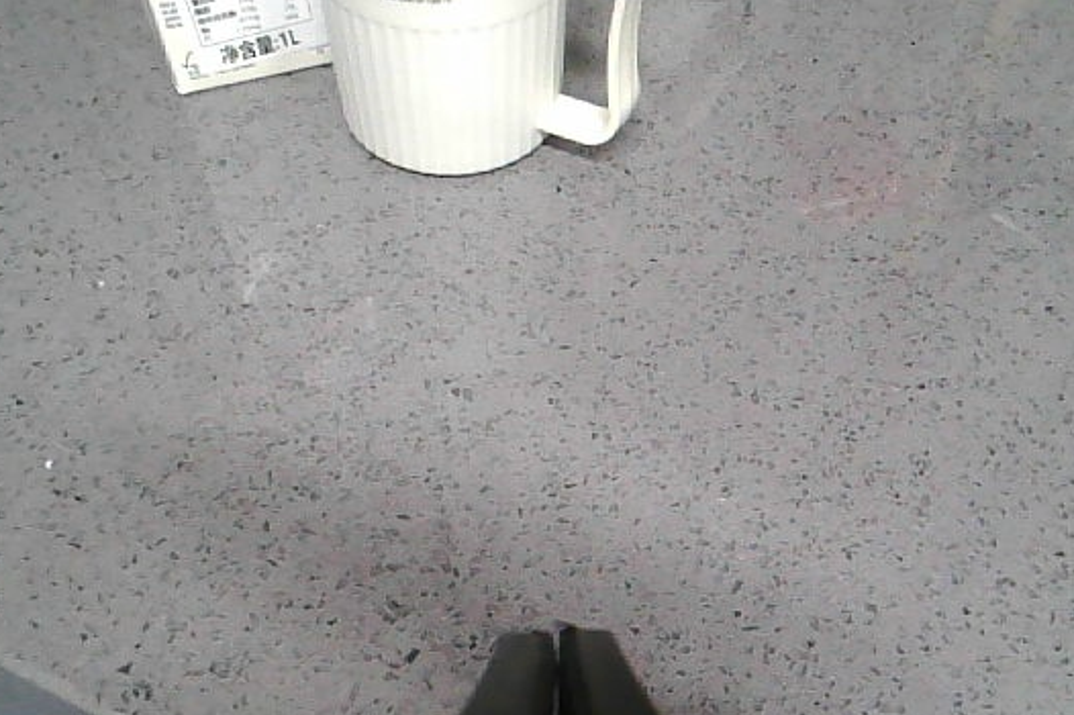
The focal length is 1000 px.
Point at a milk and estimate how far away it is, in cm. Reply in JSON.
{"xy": [235, 41], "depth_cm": 35.1}
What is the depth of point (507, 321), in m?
0.30
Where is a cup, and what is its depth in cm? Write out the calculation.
Position in the image: (450, 72)
Edge pixels: (337, 85), (638, 85)
Span in pixels = 638 − 337 = 301 px
True span ≈ 9.7 cm
Depth = focal length × true span / span in pixels = 1000 × 9.7 / 301 = 32.2 cm
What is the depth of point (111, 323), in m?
0.29
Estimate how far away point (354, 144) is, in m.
0.35
